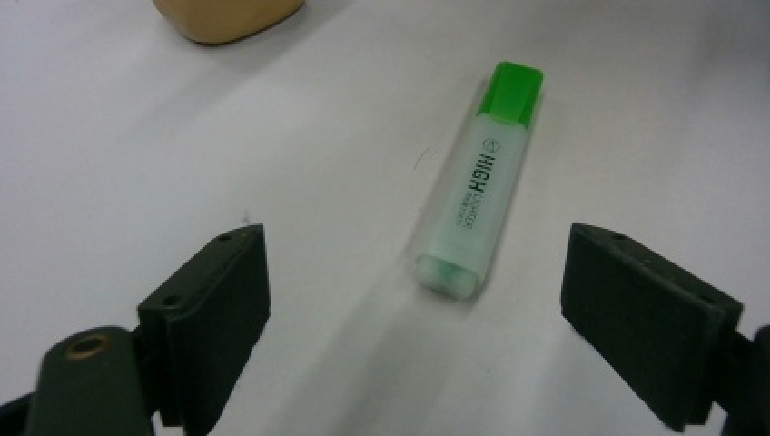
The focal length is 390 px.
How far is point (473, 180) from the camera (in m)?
0.152
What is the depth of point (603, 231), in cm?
8.8
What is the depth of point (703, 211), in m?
0.161
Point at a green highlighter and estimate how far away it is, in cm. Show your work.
Location: (476, 206)
Edge pixels: (450, 168), (512, 189)
Span in pixels = √((512 − 450)² + (189 − 168)²) = 65 px
Real span ≈ 2.6 cm
Depth = focal length × real span ÷ span in pixels = 390 × 2.6 ÷ 65 = 15.6 cm
